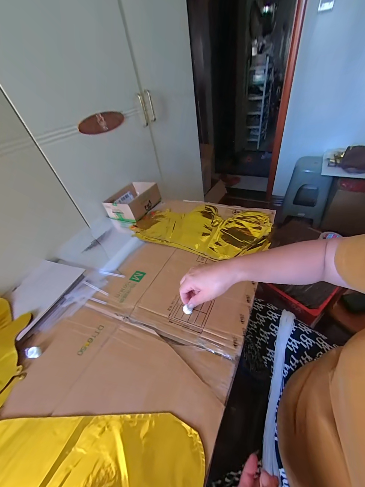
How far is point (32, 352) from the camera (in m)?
0.356
